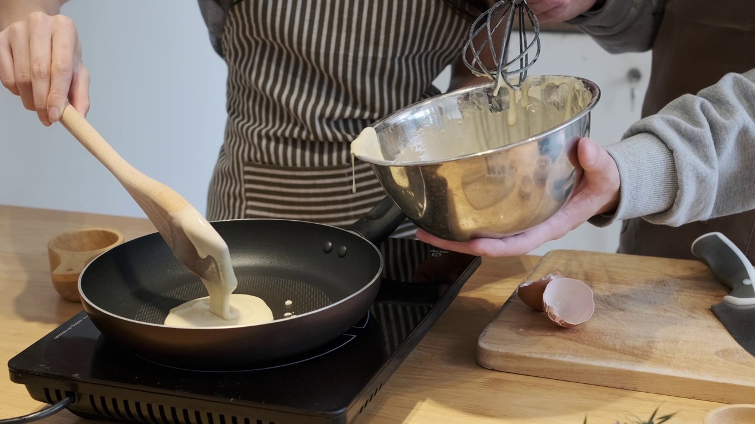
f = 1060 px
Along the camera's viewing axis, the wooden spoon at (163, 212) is 915 millimetres out.
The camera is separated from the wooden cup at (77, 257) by 1064 millimetres.
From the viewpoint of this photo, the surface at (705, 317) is 1003 millimetres away.
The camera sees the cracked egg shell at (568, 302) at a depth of 998 millimetres.
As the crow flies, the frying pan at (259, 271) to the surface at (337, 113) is 240 millimetres.
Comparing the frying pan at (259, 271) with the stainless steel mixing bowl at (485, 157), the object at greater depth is the frying pan.
